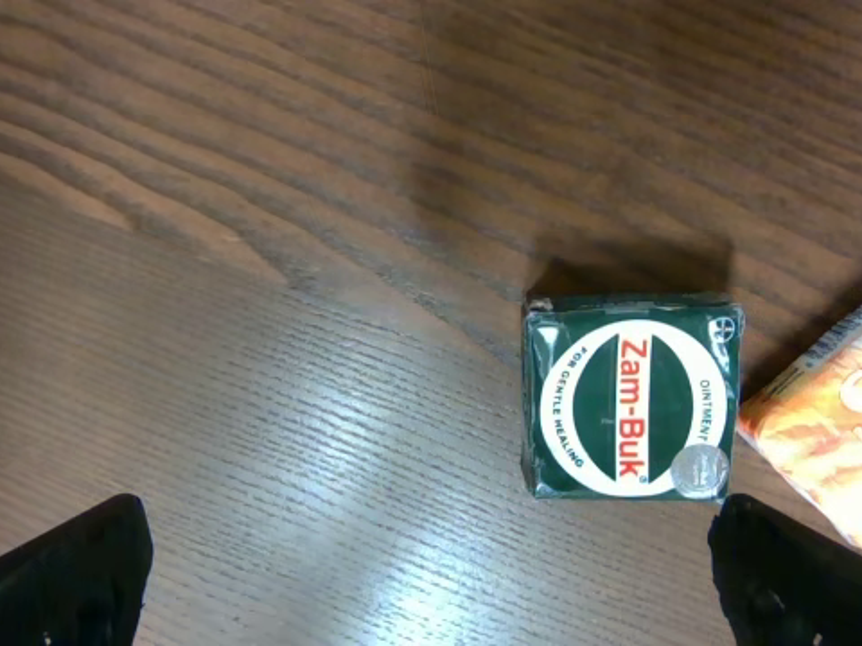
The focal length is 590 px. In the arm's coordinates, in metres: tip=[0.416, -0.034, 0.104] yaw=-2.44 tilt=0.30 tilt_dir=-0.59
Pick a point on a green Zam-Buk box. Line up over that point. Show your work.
Green Zam-Buk box: at (629, 356)
Spot straight below the gripper: (449, 368)
Gap right in the picture ≈ 0.054 m
Gap up in the picture ≈ 0.012 m
Picture right, in the arm's axes = (cos(yaw), sin(yaw)) = (cos(-2.44), sin(-2.44)) = (-0.764, -0.645)
Picture up, in the arm's axes = (-sin(yaw), cos(yaw)) = (0.645, -0.764)
Move = gap right × picture right + gap up × picture up = 0.054 × (-0.764, -0.645) + 0.012 × (0.645, -0.764) = (-0.034, -0.044) m
Target = tip + move = (0.416, -0.034) + (-0.034, -0.044) = (0.382, -0.078) m
Length of the move = √((-0.034)² + (-0.044)²) = 0.056 m
Lined up already (within 0.02 m)? 0.056 ≥ 0.02, so no
